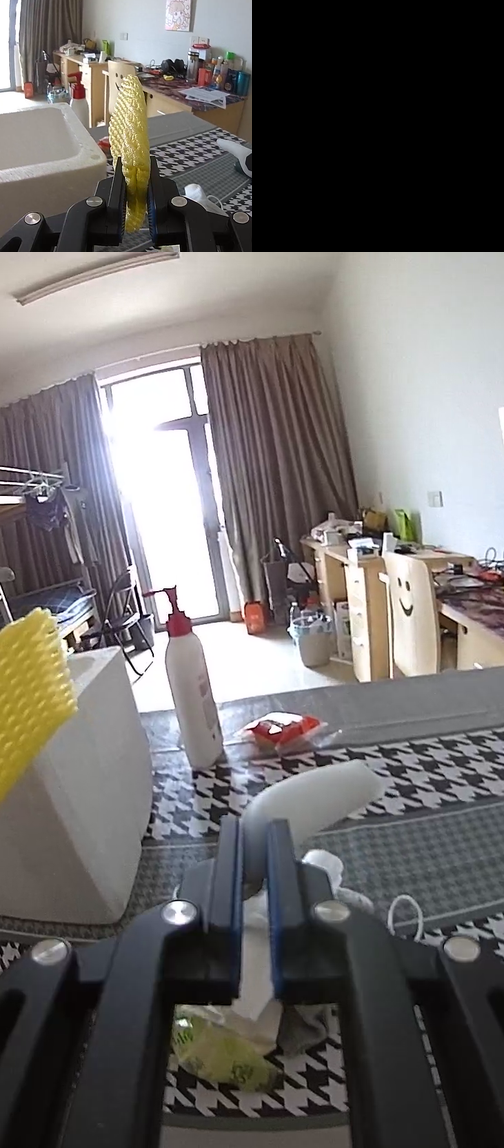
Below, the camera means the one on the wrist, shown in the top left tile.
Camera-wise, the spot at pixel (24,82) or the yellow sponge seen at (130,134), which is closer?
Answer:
The yellow sponge seen at (130,134).
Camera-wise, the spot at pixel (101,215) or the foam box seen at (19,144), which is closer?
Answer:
The spot at pixel (101,215).
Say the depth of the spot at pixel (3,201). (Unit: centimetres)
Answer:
About 14.3 cm.
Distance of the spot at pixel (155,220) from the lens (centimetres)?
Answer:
About 6.9 cm.
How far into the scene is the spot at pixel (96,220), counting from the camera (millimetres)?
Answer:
About 71 mm.
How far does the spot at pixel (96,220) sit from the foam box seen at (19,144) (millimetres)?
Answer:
About 260 mm.
